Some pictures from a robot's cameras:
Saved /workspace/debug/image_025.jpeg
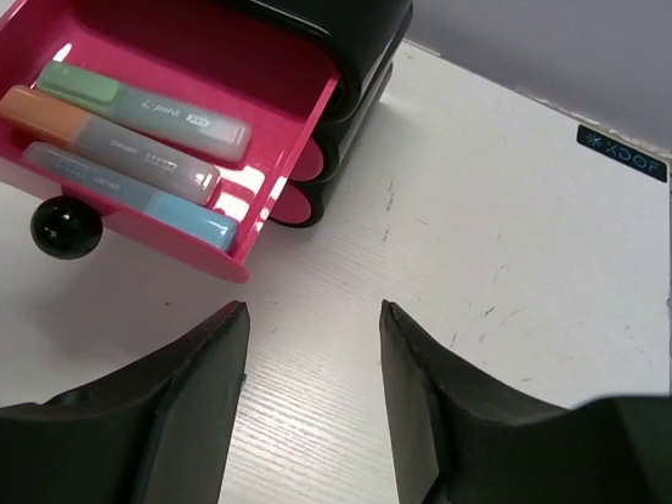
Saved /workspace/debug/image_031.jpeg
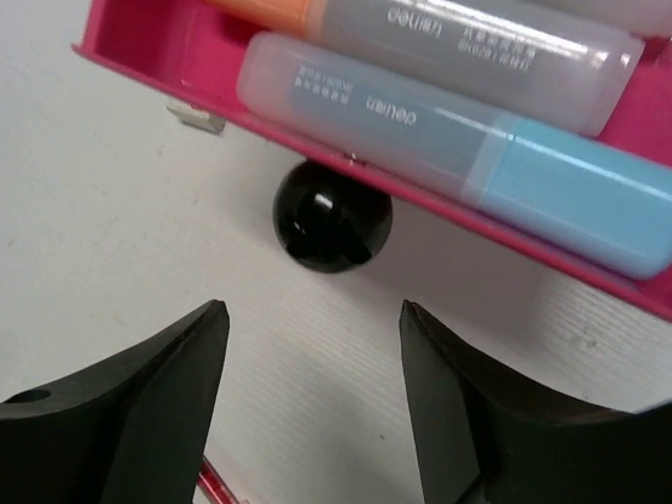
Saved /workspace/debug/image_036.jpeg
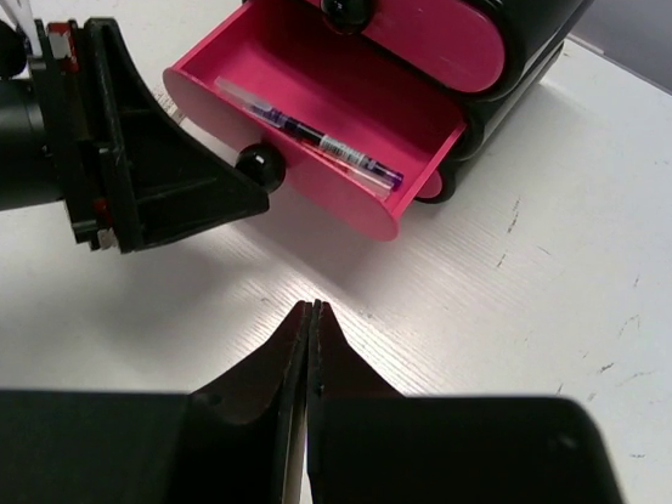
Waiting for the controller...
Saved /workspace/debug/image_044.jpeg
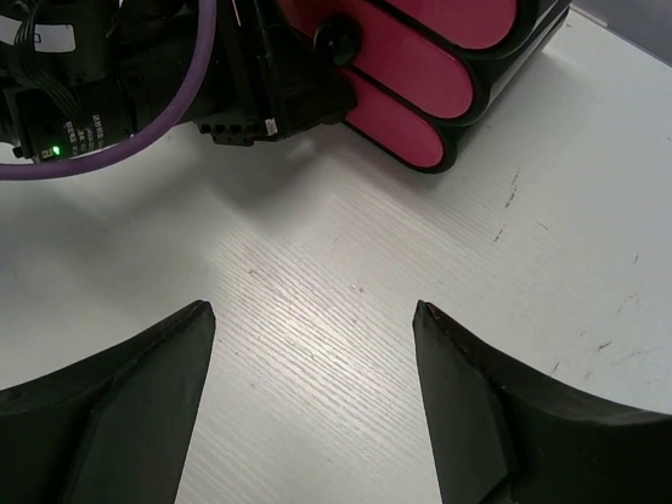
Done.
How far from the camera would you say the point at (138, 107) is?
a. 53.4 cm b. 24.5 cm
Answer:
b
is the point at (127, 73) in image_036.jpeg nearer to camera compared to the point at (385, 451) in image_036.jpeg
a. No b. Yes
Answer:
a
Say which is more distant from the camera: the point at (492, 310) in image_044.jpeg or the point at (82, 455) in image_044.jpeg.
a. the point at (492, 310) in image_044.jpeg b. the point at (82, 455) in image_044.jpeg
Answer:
a
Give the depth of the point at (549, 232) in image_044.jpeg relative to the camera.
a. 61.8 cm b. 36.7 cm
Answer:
b
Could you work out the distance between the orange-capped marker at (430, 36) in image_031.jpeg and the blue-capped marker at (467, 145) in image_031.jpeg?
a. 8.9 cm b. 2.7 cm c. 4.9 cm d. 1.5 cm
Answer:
b
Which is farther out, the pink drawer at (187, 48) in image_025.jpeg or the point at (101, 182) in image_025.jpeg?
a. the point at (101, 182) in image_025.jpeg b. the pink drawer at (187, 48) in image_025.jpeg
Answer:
b
